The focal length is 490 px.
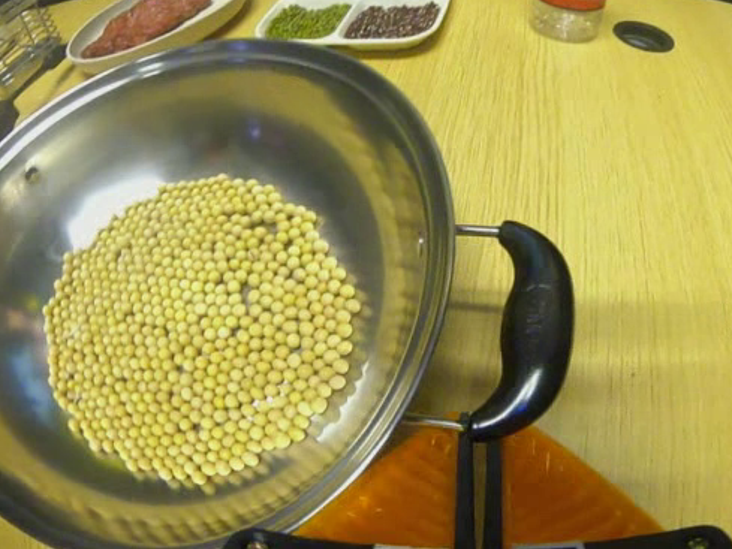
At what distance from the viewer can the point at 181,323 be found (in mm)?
217

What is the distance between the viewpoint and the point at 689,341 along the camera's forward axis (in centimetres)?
18.0

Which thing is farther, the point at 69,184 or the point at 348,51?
the point at 348,51

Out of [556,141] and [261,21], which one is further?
[261,21]

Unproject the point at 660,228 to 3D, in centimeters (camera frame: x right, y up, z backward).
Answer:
(15.2, 2.4, -21.4)

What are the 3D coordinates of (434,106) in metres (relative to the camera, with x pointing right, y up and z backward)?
(0.042, 0.123, -0.293)

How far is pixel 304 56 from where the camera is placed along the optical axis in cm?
21.3

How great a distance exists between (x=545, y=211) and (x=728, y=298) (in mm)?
109

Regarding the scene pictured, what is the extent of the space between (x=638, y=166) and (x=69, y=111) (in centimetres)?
34.9

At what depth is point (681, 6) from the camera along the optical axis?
1.105 feet

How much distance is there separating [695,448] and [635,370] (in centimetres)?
4.9

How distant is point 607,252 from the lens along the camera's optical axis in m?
0.214

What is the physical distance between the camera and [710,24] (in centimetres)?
31.5

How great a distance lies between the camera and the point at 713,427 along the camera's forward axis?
0.156 meters

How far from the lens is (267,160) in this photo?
24.5 cm

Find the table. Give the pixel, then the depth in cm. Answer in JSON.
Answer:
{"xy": [707, 268], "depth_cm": 19.6}

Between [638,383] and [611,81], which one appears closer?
[638,383]

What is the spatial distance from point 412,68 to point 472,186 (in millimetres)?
139
